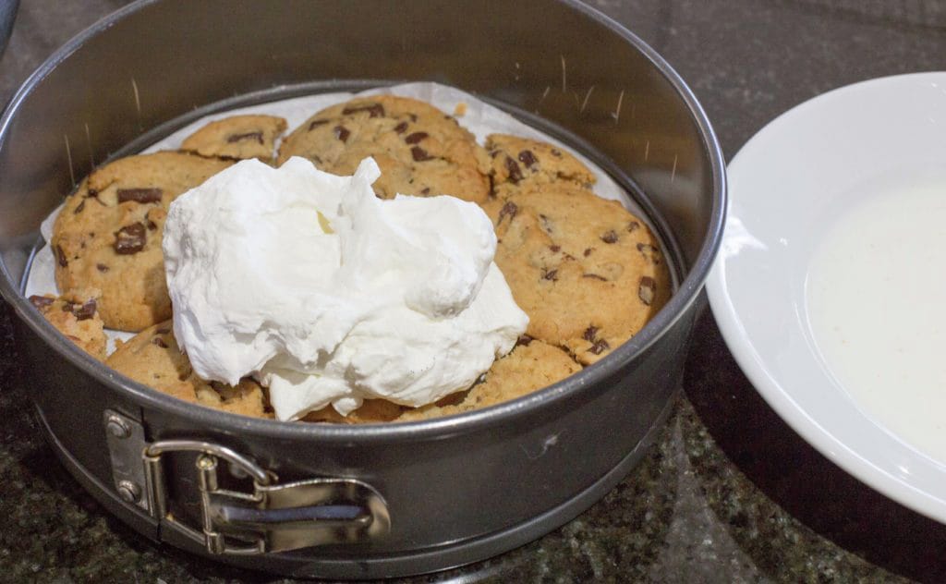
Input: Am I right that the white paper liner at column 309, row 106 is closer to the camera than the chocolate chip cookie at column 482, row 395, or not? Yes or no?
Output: No.
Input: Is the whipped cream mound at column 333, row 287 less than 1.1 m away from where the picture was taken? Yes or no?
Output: Yes.
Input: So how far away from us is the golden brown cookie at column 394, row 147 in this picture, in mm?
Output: 522 mm.
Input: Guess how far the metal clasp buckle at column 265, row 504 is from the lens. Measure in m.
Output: 0.398 m.
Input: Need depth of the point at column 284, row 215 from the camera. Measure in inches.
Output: 17.6 in.
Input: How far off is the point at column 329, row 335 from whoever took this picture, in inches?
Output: 16.6 in.
